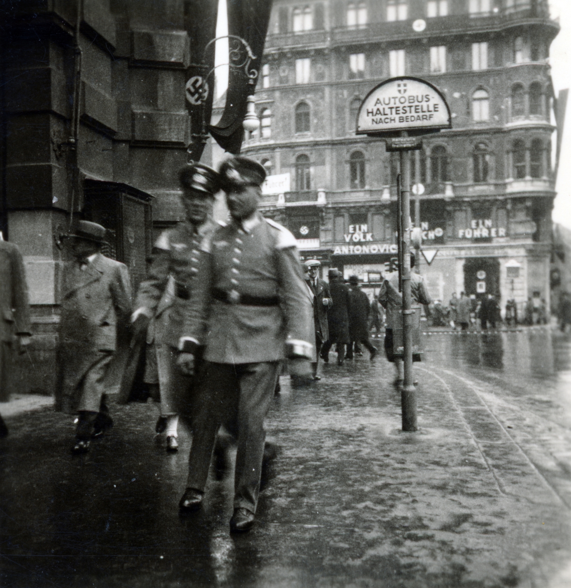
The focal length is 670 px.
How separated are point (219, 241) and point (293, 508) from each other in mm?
1591

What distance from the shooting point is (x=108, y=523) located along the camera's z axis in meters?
3.58

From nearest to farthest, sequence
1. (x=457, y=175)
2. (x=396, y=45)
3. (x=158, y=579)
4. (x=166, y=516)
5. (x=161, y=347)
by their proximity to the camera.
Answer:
(x=158, y=579) → (x=166, y=516) → (x=161, y=347) → (x=396, y=45) → (x=457, y=175)

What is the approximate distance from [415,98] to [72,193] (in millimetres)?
4115

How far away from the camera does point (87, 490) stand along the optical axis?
4.16 meters

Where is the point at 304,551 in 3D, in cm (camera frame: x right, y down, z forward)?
(9, 122, 319)

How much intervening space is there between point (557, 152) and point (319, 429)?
314 cm

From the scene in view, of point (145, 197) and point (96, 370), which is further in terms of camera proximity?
point (145, 197)

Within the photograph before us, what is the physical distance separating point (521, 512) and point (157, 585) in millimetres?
2070

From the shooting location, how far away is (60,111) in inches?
299

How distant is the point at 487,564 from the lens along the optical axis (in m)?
3.04

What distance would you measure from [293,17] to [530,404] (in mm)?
11964

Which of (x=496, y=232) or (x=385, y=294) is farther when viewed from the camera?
(x=496, y=232)

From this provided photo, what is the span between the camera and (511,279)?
128 ft

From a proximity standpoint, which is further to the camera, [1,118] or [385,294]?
[385,294]

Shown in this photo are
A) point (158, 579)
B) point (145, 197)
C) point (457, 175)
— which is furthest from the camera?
point (457, 175)

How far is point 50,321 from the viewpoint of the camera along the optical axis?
24.4ft

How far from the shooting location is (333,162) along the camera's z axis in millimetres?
39906

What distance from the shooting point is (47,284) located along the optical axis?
7.27m

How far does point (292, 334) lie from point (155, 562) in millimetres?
1291

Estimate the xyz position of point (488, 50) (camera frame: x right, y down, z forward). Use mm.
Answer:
(5931, -7089, 19609)

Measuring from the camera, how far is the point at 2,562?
10.2ft

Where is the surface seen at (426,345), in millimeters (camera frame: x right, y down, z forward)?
(4190, 1528, 20047)
